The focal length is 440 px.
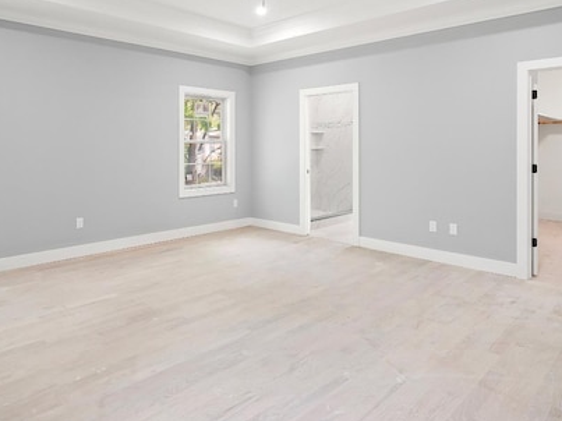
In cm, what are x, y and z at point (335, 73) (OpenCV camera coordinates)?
(71, -183, 576)

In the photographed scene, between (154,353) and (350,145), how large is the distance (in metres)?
6.20

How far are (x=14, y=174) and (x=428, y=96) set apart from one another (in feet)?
15.0

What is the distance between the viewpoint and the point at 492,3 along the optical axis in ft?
14.0

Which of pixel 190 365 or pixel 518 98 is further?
pixel 518 98

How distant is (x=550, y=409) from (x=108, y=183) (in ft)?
15.3

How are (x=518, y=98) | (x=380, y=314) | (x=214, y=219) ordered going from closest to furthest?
(x=380, y=314), (x=518, y=98), (x=214, y=219)

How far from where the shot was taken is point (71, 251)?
4.91 m

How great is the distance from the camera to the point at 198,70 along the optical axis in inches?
239

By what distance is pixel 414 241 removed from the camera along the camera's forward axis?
17.2 ft

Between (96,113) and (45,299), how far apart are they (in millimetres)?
2348

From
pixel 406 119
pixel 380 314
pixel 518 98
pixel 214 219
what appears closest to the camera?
pixel 380 314

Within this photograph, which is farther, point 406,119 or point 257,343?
point 406,119

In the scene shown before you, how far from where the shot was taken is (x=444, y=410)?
7.35ft

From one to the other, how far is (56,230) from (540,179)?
7.60 meters

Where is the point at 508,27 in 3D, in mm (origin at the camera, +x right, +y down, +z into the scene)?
(2229, -1816, 4358)

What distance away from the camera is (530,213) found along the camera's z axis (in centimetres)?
444

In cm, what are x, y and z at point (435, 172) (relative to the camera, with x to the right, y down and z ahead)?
(171, -44, 499)

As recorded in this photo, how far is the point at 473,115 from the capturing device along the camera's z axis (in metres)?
4.66

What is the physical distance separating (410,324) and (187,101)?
14.3 ft

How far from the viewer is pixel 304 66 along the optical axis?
241 inches

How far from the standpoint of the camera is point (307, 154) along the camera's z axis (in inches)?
249

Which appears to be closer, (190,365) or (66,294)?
(190,365)
